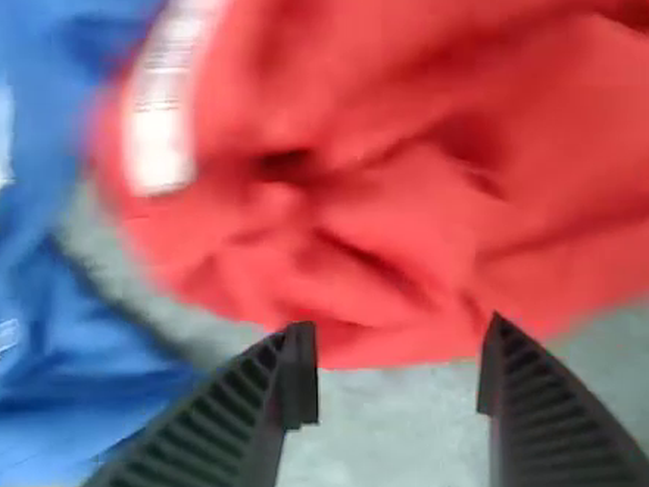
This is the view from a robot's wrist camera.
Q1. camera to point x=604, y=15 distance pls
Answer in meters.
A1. 0.218 meters

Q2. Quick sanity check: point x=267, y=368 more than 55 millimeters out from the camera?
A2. yes

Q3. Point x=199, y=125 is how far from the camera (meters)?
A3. 0.200 meters

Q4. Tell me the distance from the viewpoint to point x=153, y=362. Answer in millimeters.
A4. 260 millimeters

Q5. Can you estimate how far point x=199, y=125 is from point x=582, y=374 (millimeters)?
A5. 161 millimeters

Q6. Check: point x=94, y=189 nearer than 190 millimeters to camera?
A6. no

